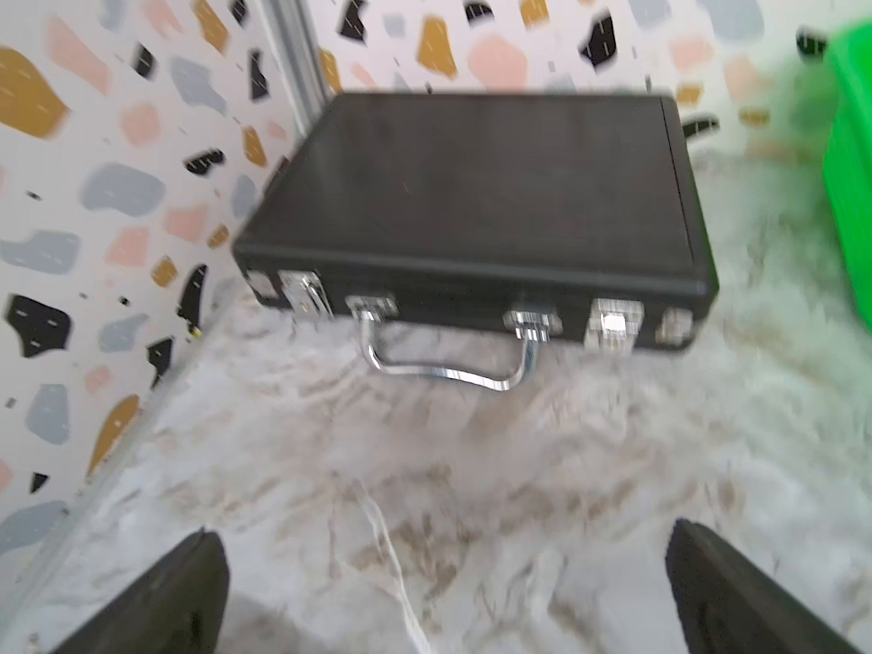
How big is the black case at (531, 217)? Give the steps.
Actual span ≈ 28.4 cm
Edge pixels: (256, 209), (703, 223)
Apparent span = √((703 - 256)² + (223 - 209)²) = 447 px
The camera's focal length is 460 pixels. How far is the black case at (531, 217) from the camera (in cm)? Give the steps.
Depth = focal length × actual span / apparent span = 460 × 28.4 / 447 = 29.2 cm
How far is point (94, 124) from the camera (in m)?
0.30
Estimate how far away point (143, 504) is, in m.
0.26
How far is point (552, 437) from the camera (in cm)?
26.2
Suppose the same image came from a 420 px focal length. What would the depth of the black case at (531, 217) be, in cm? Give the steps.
Depth = focal length × actual span / apparent span = 420 × 28.4 / 447 = 26.7 cm
